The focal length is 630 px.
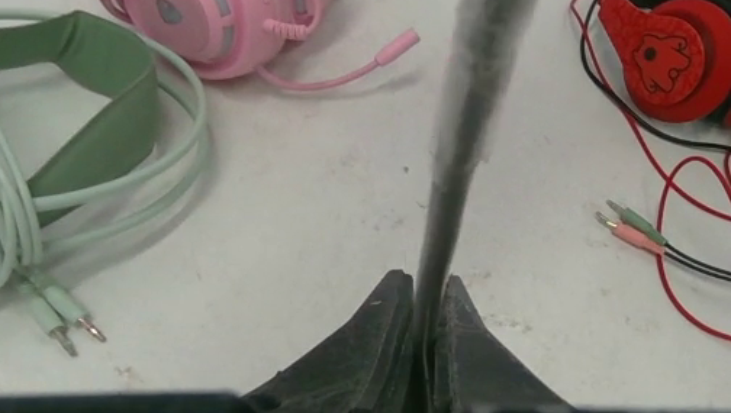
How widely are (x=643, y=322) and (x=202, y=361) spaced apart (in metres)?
0.236

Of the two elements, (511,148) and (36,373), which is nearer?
(36,373)

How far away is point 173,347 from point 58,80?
200 millimetres

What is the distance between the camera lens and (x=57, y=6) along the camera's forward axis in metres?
0.456

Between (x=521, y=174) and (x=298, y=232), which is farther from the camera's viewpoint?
(x=521, y=174)

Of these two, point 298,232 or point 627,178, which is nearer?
point 298,232

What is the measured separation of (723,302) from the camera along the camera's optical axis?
1.153 ft

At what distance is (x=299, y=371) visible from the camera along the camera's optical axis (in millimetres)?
90

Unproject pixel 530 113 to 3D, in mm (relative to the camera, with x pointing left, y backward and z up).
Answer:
(-119, -439, 66)

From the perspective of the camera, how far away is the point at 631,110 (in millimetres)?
444

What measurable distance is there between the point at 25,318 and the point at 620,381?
0.970ft

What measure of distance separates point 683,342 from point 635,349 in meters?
0.031

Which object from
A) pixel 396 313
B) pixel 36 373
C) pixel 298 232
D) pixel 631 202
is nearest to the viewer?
pixel 396 313

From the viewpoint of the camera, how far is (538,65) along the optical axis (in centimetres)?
47.3

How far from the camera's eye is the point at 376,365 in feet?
0.294

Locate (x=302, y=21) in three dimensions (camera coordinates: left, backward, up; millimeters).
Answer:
(38, -406, 117)

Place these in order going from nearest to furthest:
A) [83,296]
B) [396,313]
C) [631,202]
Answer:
1. [396,313]
2. [83,296]
3. [631,202]

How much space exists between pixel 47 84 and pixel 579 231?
0.338 m

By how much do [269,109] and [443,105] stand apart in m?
0.114

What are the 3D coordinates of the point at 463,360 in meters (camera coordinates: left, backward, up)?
(-0.014, -0.090, -0.022)

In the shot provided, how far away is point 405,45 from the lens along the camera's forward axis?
409mm

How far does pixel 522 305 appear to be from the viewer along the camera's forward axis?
341 millimetres

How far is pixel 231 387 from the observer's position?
30.2 centimetres
